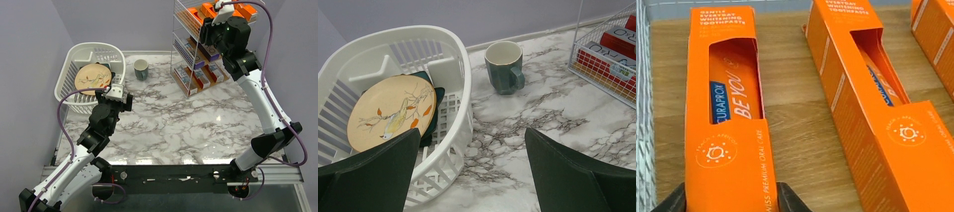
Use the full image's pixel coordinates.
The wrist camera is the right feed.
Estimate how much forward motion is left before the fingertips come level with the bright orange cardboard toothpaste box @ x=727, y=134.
Estimated 1.1 cm.
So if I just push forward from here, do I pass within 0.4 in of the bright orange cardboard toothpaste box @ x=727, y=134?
no
